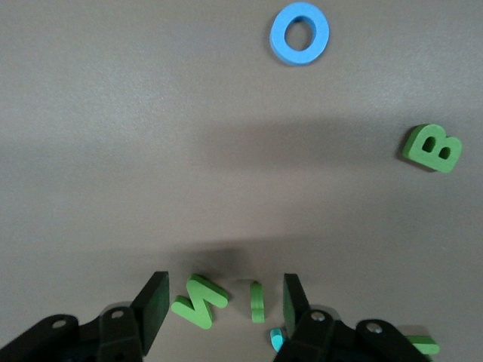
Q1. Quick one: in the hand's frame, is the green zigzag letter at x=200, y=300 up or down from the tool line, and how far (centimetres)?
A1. 2.0 cm down

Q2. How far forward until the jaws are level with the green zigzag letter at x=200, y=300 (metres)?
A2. 0.034 m

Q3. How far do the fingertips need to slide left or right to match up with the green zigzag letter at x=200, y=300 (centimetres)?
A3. 2.0 cm left

